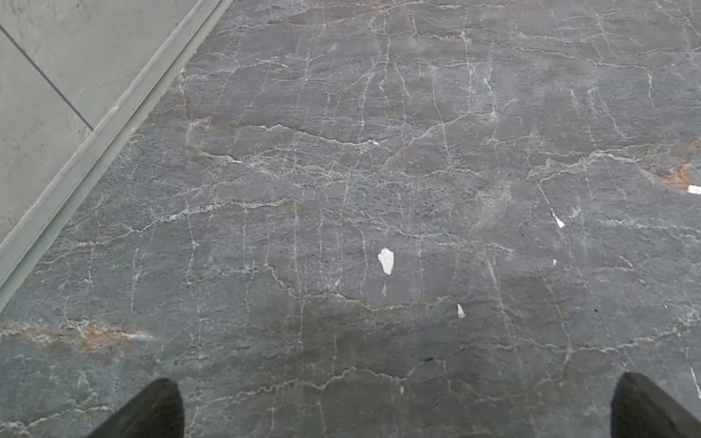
### is the camera less than 530 mm away from pixel (209, 144)
Yes.

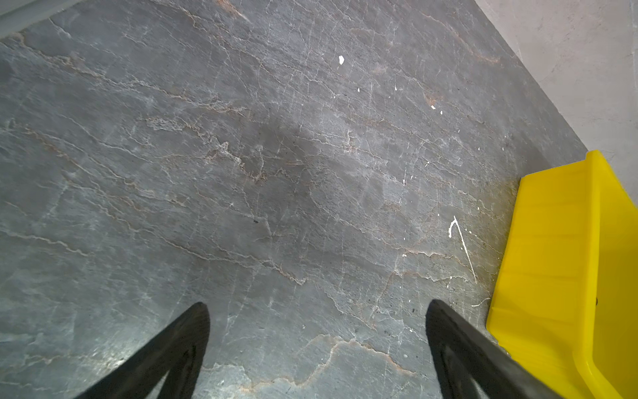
### is the camera less than 30 mm away from pixel (465, 341)
No.

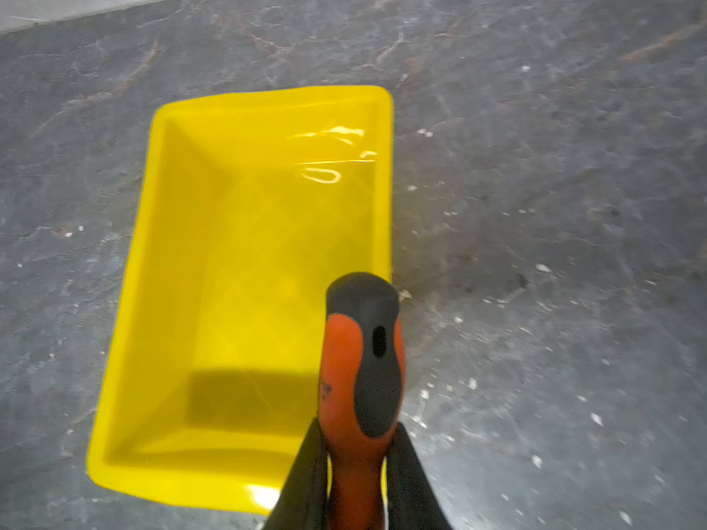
### is the camera less than 500 mm away from pixel (51, 386)
Yes.

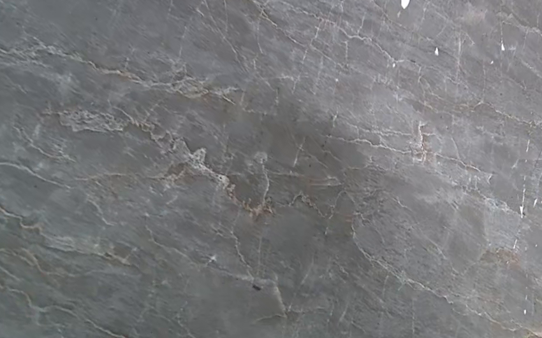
### is the camera less than 200 mm away from pixel (92, 296)
Yes.

